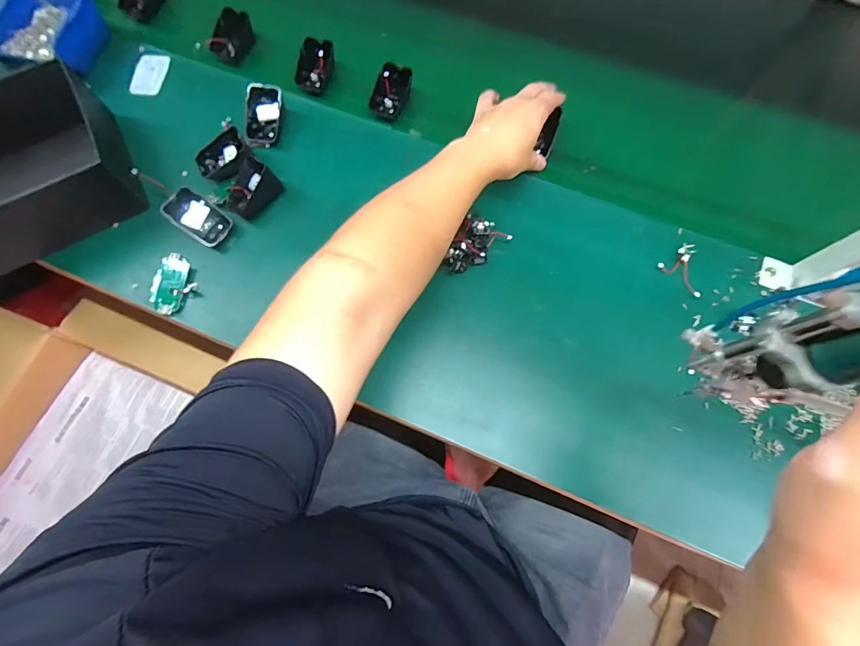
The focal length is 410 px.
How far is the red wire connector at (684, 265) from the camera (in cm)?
48.1
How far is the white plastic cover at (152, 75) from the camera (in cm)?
57.8
